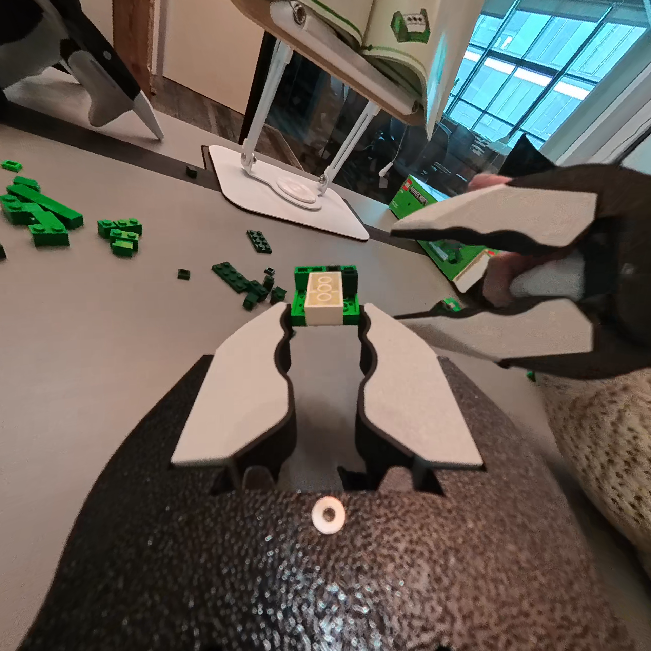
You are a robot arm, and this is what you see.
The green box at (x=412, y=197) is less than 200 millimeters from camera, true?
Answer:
no
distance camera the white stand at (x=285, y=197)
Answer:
372 millimeters
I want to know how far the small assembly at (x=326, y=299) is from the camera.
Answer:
118 millimeters
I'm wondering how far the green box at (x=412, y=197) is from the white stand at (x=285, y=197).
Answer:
320 millimeters
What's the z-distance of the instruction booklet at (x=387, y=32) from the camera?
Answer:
263 millimeters
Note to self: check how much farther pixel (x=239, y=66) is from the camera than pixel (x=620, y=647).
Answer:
2802 millimeters
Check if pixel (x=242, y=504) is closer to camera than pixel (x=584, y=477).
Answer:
yes
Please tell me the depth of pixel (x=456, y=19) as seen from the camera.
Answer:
325 millimeters
